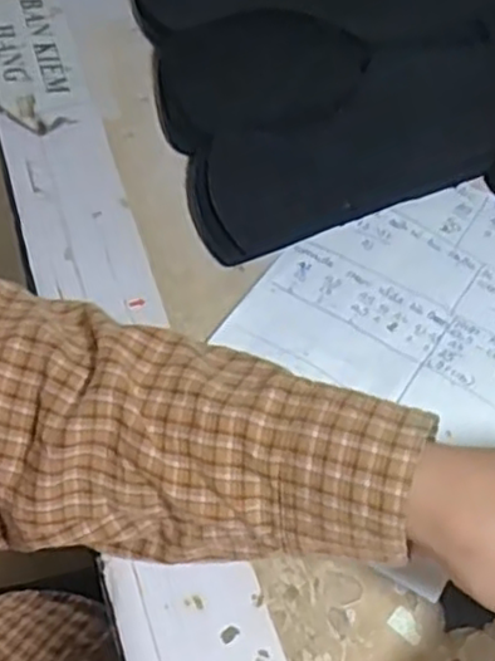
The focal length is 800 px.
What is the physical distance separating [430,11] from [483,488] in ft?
1.085

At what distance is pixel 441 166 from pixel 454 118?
0.097 ft

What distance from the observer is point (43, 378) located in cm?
31.0

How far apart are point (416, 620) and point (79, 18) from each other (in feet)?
1.272

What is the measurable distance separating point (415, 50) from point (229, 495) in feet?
0.987

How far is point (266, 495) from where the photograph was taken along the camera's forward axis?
0.939 feet

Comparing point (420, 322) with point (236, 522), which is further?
point (420, 322)

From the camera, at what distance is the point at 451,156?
0.432 m

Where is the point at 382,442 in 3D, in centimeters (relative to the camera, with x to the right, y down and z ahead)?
(4.5, 3.8, 26.7)

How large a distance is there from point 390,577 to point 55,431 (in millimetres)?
149

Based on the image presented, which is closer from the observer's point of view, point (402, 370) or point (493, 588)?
point (493, 588)

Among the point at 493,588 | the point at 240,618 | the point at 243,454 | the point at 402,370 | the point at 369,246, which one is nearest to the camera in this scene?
the point at 493,588

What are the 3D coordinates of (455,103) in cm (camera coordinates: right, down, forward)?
(11.5, -12.5, 44.5)

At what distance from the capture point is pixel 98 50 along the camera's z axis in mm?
482

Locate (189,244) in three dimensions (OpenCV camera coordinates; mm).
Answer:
(-30, -44, 415)

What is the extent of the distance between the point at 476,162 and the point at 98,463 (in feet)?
0.854

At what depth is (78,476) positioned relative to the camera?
30.6 centimetres

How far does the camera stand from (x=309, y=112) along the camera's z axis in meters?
0.445

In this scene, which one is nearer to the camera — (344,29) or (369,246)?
(369,246)

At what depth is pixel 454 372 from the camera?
0.376 m

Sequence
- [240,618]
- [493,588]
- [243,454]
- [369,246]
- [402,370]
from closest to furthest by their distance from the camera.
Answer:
[493,588]
[243,454]
[240,618]
[402,370]
[369,246]

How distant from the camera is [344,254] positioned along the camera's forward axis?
0.414 meters

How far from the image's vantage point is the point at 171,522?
0.315m
